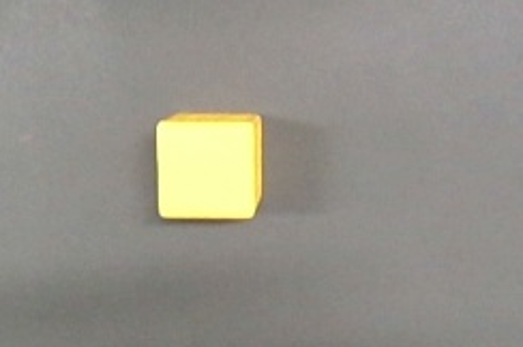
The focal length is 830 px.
The block is approximately 2 inches in width.
From the viewpoint of this photo, the block is 17 inches away.
